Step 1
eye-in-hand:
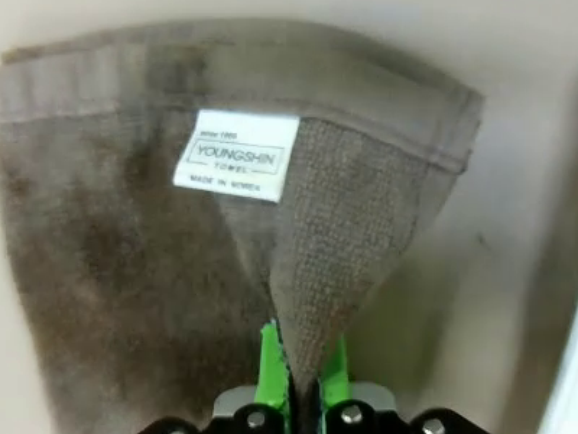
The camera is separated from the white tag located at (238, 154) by 14.3cm.
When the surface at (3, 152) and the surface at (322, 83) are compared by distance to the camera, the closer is the surface at (322, 83).
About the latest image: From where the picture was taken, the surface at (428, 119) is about 13.8cm away.
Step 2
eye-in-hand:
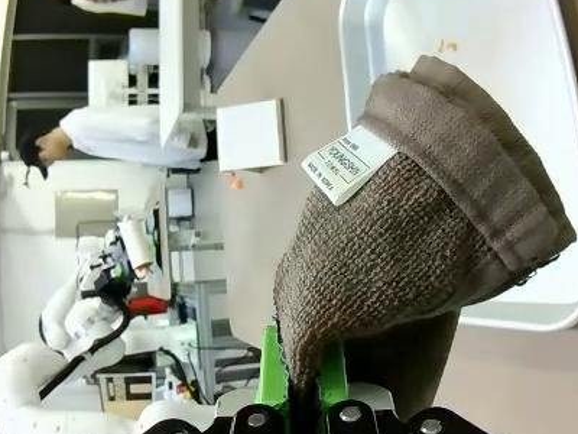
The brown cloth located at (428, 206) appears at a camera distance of 12.1cm.
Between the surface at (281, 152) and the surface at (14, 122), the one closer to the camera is the surface at (281, 152).
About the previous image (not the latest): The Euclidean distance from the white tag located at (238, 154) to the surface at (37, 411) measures 15.3cm.
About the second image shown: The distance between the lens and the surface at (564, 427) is 31.8cm.
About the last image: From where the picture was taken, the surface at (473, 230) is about 11.9cm away.
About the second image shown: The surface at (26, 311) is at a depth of 543.7cm.
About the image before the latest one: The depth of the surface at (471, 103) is 14.9cm.
